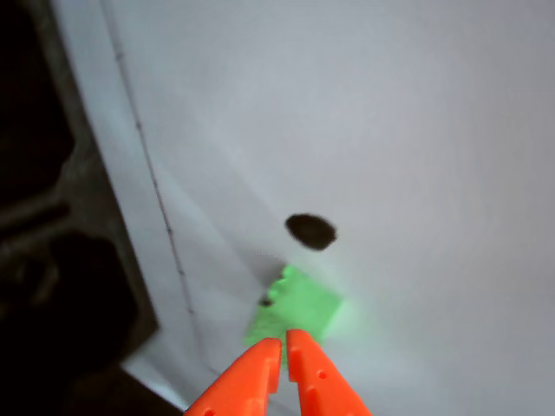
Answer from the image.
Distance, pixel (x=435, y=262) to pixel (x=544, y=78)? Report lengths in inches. around 2.8 inches
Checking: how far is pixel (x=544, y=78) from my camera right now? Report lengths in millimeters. around 82 millimeters
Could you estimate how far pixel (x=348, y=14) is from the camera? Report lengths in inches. around 3.8 inches
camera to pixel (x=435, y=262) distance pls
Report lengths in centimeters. around 12.3 centimeters
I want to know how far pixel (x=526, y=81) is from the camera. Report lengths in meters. around 0.084 meters
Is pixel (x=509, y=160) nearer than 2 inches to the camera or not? no
